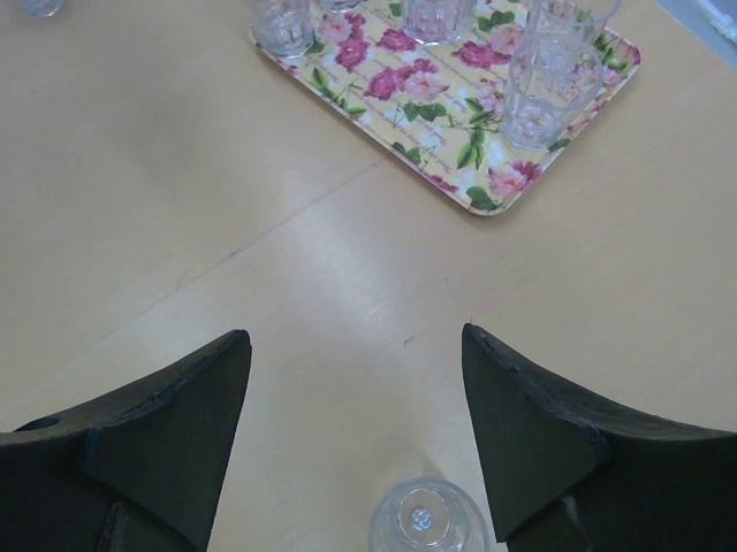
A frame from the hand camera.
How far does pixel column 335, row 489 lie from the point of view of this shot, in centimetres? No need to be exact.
Roughly 31 cm
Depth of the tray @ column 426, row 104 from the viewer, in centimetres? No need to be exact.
Roughly 39 cm
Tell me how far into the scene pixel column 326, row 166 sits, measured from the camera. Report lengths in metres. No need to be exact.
Roughly 0.39 m
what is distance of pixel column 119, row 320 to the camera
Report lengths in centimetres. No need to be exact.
Roughly 36 cm
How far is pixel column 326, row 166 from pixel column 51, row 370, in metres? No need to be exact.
Roughly 0.27 m
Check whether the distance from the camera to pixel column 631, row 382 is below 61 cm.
Yes
